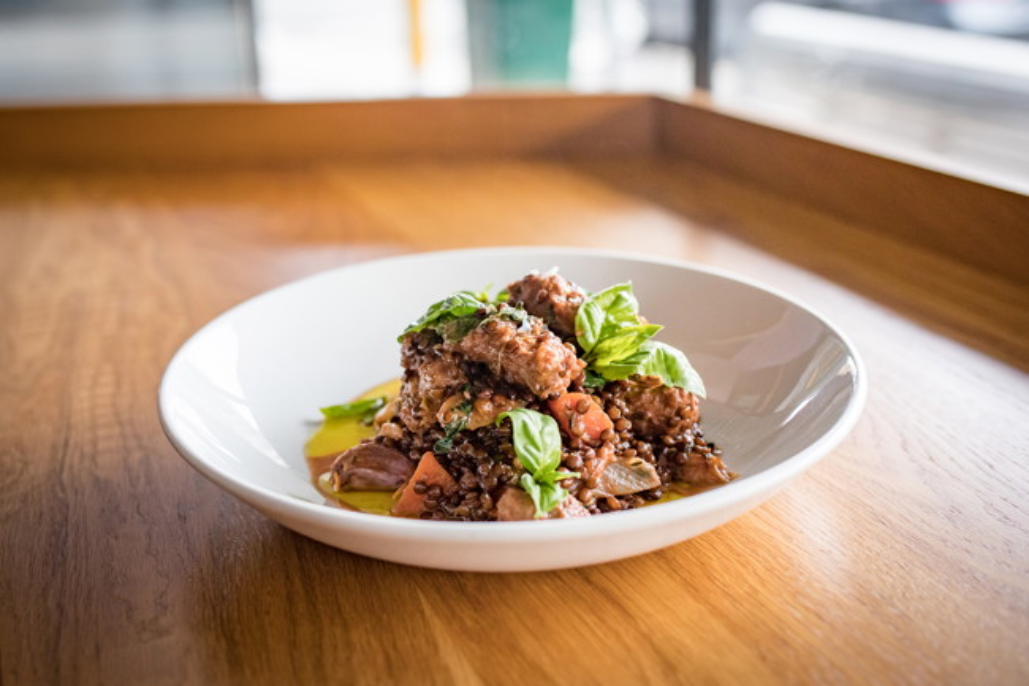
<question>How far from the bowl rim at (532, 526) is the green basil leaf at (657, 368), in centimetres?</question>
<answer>11.4 centimeters</answer>
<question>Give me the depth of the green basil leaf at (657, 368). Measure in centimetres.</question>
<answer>55.5 centimeters</answer>
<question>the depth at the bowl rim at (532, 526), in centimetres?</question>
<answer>46.2 centimeters</answer>
